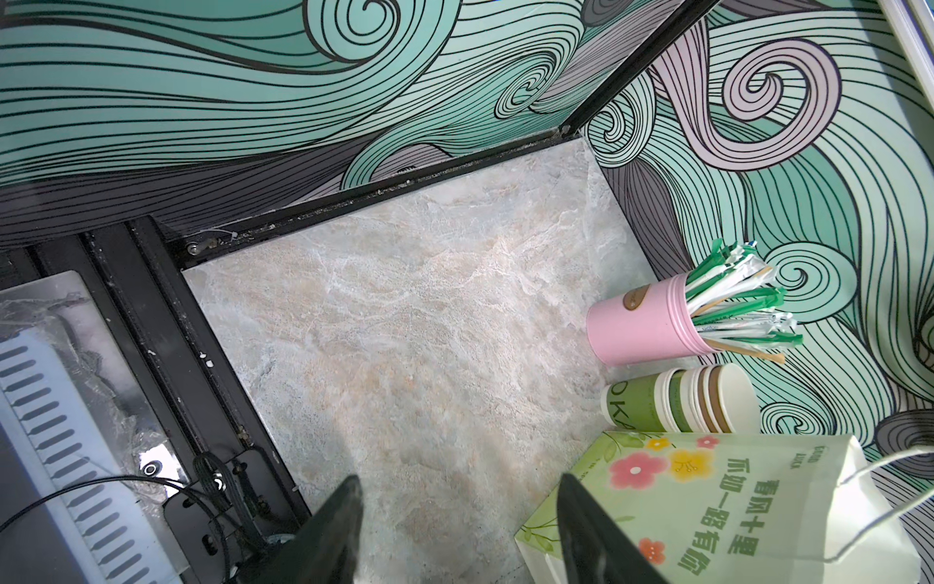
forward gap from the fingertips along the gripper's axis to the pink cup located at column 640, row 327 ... 33 cm
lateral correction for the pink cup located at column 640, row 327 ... right
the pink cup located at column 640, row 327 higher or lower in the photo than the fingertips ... higher
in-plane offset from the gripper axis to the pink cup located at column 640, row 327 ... right by 25 cm, down by 16 cm
